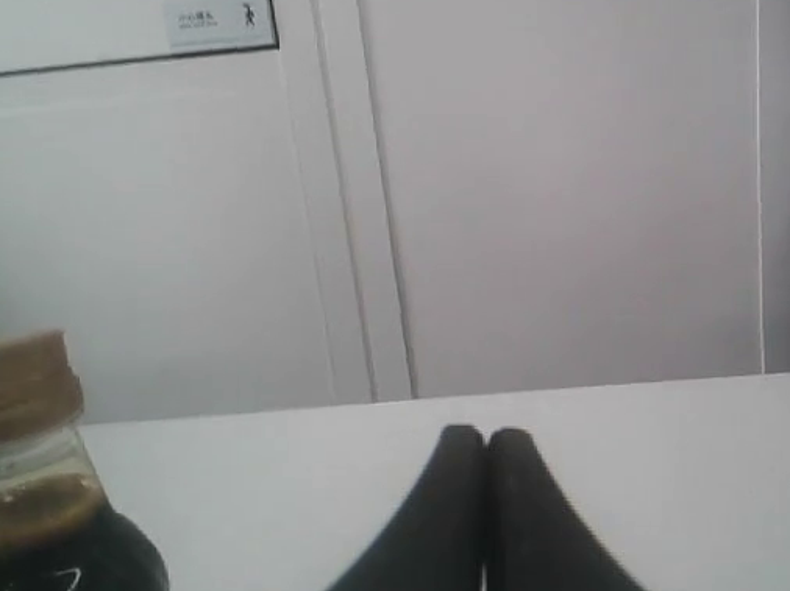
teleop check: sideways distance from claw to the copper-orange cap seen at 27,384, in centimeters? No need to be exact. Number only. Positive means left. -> 13
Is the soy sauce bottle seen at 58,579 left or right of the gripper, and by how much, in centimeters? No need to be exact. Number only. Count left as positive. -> 13
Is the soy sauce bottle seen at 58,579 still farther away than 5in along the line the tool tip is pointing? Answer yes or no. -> No.
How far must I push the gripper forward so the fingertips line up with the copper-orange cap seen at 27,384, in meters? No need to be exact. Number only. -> 0.10
